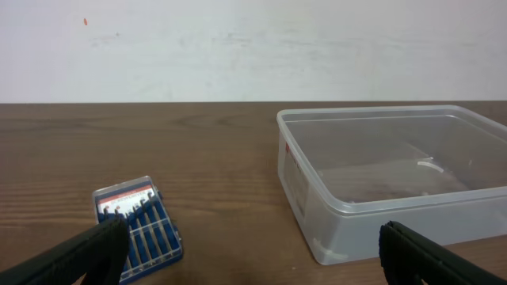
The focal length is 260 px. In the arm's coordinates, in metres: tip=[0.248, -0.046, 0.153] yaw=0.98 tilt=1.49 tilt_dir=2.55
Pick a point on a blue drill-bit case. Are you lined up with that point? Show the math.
Blue drill-bit case: pixel (129, 200)
Where the gripper would land if it went straight down: below the image
Error right in the image: about -0.147 m
Error up in the image: about 0.172 m
Image right, in the arm's axes = (cos(yaw), sin(yaw)) = (cos(0.98), sin(0.98)) = (0.557, 0.830)
Image up, in the arm's axes = (-sin(yaw), cos(yaw)) = (-0.830, 0.557)
Move = error right * image right + error up * image up = -0.147 * (0.557, 0.830) + 0.172 * (-0.830, 0.557) = (-0.225, -0.026) m
Goal = tip + move = (0.248, -0.046) + (-0.225, -0.026) = (0.023, -0.072) m
Length of the move = sqrt((-0.225)^2 + (-0.026)^2) = 0.226 m
Lined up (within 0.02 m)? 0.226 >= 0.02, so no
